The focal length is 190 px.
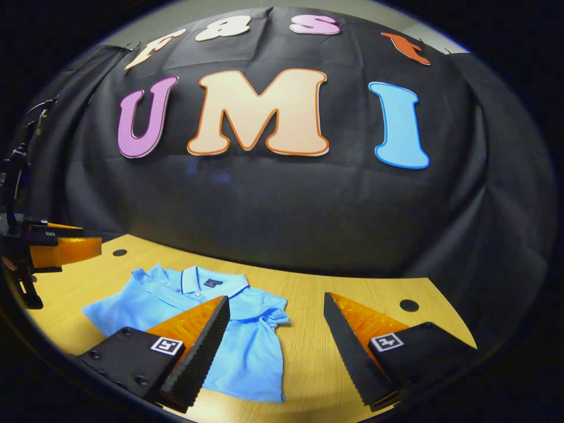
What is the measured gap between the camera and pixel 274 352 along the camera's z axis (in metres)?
0.205

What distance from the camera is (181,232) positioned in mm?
500

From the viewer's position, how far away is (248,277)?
0.447 m

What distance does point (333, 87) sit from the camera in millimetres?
369

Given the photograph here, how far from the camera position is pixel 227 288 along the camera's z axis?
37.6 cm

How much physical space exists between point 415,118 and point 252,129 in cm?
44.2

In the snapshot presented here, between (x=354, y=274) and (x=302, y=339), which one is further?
(x=354, y=274)

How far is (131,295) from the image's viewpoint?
0.265 m

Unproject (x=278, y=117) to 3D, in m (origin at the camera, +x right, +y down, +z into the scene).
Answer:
(-0.008, -0.252, 0.396)

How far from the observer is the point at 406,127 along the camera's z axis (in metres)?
0.367

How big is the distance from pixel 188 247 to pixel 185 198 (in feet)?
0.576

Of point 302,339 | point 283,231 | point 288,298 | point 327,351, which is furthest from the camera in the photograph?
point 283,231

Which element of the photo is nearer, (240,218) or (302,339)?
(302,339)

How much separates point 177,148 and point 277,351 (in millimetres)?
555

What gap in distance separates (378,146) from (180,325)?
1.640ft

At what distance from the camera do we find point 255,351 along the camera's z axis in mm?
201

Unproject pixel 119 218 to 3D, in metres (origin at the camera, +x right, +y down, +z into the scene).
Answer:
(-0.606, 0.025, 0.506)

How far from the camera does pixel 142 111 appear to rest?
0.386 meters

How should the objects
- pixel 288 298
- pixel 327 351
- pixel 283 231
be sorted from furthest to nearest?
pixel 283 231, pixel 288 298, pixel 327 351

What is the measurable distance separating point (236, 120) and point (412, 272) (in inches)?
28.26

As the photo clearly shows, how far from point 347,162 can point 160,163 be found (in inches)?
19.63

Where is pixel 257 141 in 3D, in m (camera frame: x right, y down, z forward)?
(-0.058, -0.187, 0.416)

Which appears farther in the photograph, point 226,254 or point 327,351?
point 226,254
